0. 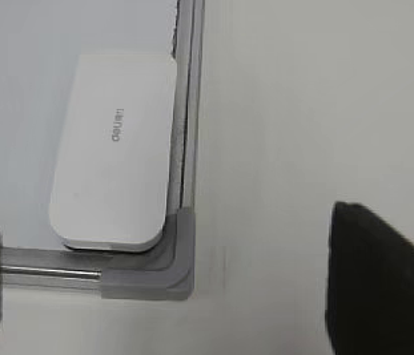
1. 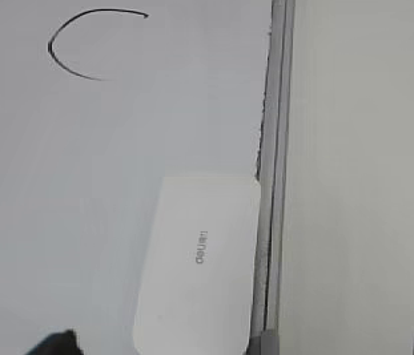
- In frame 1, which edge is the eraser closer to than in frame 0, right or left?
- right
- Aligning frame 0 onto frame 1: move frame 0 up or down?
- down
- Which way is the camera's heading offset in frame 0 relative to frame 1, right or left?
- right
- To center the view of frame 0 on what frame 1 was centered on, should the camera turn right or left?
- left
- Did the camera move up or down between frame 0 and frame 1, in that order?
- up
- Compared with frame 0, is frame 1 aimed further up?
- yes
